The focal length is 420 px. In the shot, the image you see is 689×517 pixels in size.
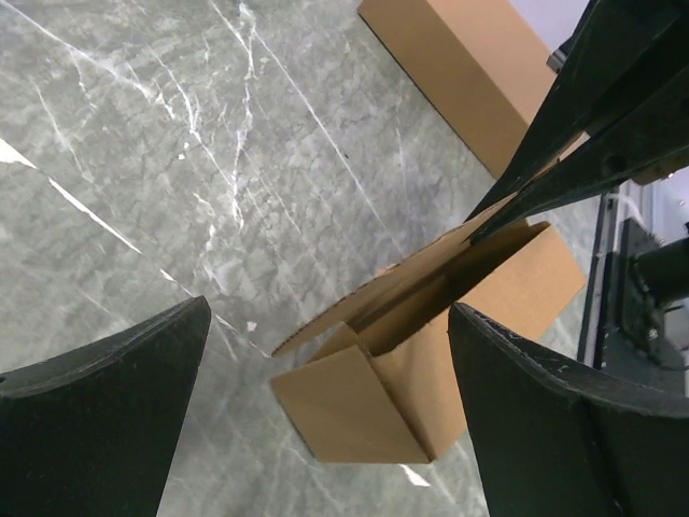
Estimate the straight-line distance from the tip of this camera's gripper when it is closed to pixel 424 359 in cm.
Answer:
5.0

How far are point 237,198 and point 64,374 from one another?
0.214 meters

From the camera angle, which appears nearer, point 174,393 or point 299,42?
point 174,393

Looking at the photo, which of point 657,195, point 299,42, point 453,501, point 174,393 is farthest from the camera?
point 657,195

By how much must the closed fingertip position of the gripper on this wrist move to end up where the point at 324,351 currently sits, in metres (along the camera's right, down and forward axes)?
(-0.003, 0.025, 0.051)

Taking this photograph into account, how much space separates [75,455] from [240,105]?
288mm

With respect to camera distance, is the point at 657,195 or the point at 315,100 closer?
the point at 315,100

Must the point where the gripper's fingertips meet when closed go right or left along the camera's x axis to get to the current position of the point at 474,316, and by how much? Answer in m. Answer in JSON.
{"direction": "right", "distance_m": 0.045}

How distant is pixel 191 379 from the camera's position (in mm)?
134

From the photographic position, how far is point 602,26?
0.133 m

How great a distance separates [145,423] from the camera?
0.104 metres

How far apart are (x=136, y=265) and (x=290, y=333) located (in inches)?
3.82

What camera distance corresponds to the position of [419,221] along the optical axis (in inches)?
14.25

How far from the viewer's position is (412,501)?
0.841ft

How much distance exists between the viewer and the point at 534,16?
2.006ft

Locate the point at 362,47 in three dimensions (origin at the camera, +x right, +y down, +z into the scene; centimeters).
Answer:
(2.0, -21.8, 42.9)

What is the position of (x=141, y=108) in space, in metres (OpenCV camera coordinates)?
(-0.134, -0.101, 0.277)

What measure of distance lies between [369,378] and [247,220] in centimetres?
15.4

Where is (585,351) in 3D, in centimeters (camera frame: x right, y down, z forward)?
(23.4, 8.7, 40.3)

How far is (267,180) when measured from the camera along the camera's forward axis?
0.992 feet

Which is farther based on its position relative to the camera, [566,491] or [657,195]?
[657,195]

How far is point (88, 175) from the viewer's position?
0.242 metres

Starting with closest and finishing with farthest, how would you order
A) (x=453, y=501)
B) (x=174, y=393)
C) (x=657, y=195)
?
(x=174, y=393) < (x=453, y=501) < (x=657, y=195)

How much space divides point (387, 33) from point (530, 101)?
16.4cm

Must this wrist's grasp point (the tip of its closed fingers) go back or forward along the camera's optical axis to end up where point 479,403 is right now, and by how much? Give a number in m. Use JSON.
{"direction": "back", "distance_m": 0.036}

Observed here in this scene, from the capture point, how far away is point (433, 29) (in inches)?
16.18

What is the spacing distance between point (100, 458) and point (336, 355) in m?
0.105
